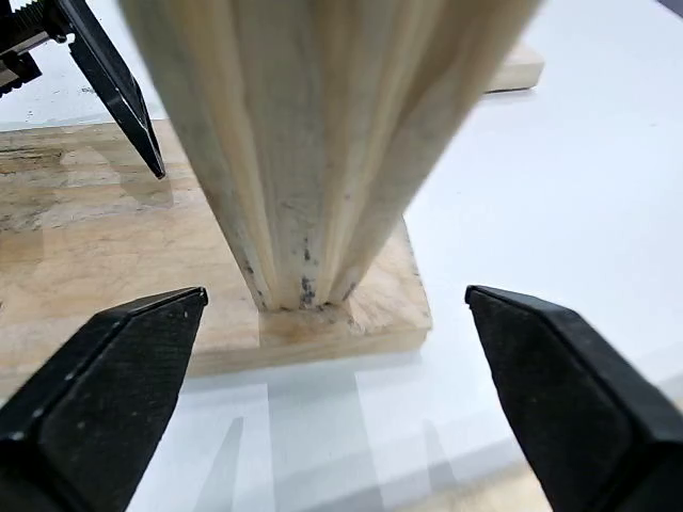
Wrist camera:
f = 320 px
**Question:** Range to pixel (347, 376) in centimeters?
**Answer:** 14.2 centimetres

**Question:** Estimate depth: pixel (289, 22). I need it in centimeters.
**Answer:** 3.5 centimetres

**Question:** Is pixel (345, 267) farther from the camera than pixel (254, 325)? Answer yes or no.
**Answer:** no

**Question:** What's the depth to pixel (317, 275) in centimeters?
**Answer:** 10.2 centimetres

